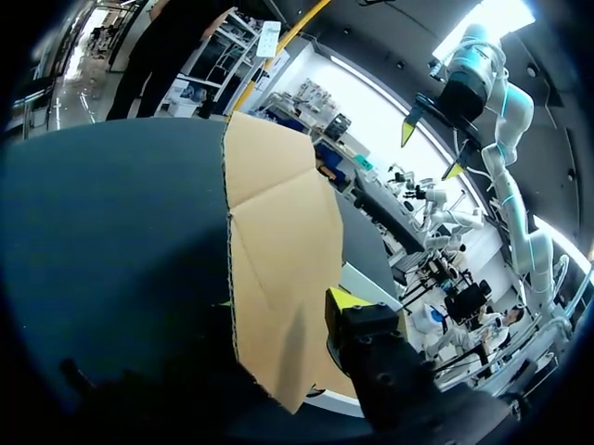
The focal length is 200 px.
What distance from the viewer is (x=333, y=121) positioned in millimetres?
3936

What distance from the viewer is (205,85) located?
2.430m

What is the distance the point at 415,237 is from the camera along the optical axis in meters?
1.302

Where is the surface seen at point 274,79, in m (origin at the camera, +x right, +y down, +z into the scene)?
(-0.570, -3.247, 3.743)

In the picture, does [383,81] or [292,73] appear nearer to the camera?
[383,81]

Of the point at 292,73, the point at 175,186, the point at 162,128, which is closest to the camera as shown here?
the point at 175,186

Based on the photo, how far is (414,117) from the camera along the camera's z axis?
23.2cm

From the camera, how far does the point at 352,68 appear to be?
139.60 inches

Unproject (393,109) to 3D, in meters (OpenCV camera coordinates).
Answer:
(2.315, -2.643, 3.875)

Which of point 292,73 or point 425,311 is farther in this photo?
point 292,73

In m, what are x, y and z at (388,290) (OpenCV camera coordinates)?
(0.196, 0.160, 0.374)

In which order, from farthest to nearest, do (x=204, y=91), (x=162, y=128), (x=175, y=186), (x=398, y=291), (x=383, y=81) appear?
(x=383, y=81) > (x=204, y=91) > (x=398, y=291) > (x=162, y=128) > (x=175, y=186)

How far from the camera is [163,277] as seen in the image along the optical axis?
13.6 cm

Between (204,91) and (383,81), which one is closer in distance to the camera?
(204,91)

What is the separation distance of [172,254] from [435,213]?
160.4cm

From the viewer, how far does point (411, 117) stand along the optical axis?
0.765ft

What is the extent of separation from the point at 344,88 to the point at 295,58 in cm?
142.3

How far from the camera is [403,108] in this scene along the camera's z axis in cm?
361.1

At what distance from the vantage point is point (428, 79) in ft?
9.131

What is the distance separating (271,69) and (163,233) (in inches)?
180.09

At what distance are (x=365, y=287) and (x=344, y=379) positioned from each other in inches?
5.97

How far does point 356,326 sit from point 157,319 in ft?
0.467

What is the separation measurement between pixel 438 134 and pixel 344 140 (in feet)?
7.840
